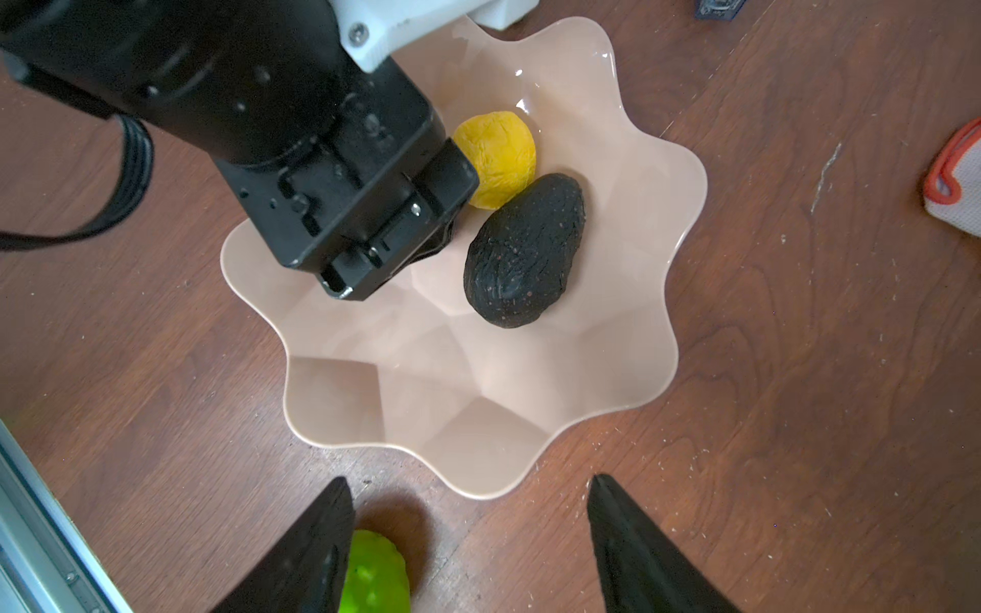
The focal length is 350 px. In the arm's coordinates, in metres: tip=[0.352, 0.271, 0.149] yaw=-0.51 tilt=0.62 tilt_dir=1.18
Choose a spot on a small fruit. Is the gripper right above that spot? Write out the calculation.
Small fruit: at (495, 141)
Going straight down, the gripper lands at: (482, 425)
Gap right in the picture ≈ 0.010 m
Gap up in the picture ≈ 0.148 m
Picture right, in the arm's axes = (cos(yaw), sin(yaw)) = (cos(-0.51), sin(-0.51)) = (0.873, -0.488)
Picture up, in the arm's axes = (-sin(yaw), cos(yaw)) = (0.488, 0.873)
Move = gap right * picture right + gap up * picture up = 0.010 * (0.873, -0.488) + 0.148 * (0.488, 0.873) = (0.081, 0.124) m
Goal = tip + move = (0.352, 0.271) + (0.081, 0.124) = (0.433, 0.395) m
Distance to move = sqrt(0.081^2 + 0.124^2) = 0.148 m
Lined up (within 0.02 m)? 0.148 >= 0.02, so no
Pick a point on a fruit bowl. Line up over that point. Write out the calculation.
Fruit bowl: at (406, 375)
Going straight down, the gripper lands at: (482, 425)
Gap right in the picture ≈ -0.047 m
Gap up in the picture ≈ 0.023 m
Picture right, in the arm's axes = (cos(yaw), sin(yaw)) = (cos(-0.51), sin(-0.51)) = (0.873, -0.488)
Picture up, in the arm's axes = (-sin(yaw), cos(yaw)) = (0.488, 0.873)
Move = gap right * picture right + gap up * picture up = -0.047 * (0.873, -0.488) + 0.023 * (0.488, 0.873) = (-0.030, 0.043) m
Goal = tip + move = (0.352, 0.271) + (-0.030, 0.043) = (0.322, 0.314) m
Distance to move = sqrt((-0.030)^2 + 0.043^2) = 0.052 m
Lined up to begin with (within 0.02 m)? 0.052 >= 0.02, so no
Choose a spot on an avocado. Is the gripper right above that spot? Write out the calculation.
Avocado: at (522, 250)
Going straight down, the gripper lands at: (482, 425)
Gap right in the picture ≈ 0.023 m
Gap up in the picture ≈ 0.086 m
Picture right, in the arm's axes = (cos(yaw), sin(yaw)) = (cos(-0.51), sin(-0.51)) = (0.873, -0.488)
Picture up, in the arm's axes = (-sin(yaw), cos(yaw)) = (0.488, 0.873)
Move = gap right * picture right + gap up * picture up = 0.023 * (0.873, -0.488) + 0.086 * (0.488, 0.873) = (0.062, 0.064) m
Goal = tip + move = (0.352, 0.271) + (0.062, 0.064) = (0.414, 0.335) m
Distance to move = sqrt(0.062^2 + 0.064^2) = 0.089 m
Lined up (within 0.02 m)? 0.089 >= 0.02, so no
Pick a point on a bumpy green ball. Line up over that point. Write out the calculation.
Bumpy green ball: at (376, 582)
Going straight down, the gripper lands at: (482, 425)
Gap right in the picture ≈ -0.057 m
Gap up in the picture ≈ -0.077 m
Picture right, in the arm's axes = (cos(yaw), sin(yaw)) = (cos(-0.51), sin(-0.51)) = (0.873, -0.488)
Picture up, in the arm's axes = (-sin(yaw), cos(yaw)) = (0.488, 0.873)
Move = gap right * picture right + gap up * picture up = -0.057 * (0.873, -0.488) + (-0.077) * (0.488, 0.873) = (-0.087, -0.039) m
Goal = tip + move = (0.352, 0.271) + (-0.087, -0.039) = (0.265, 0.232) m
Distance to move = sqrt((-0.087)^2 + (-0.039)^2) = 0.095 m
Lined up to begin with (within 0.02 m)? 0.095 >= 0.02, so no
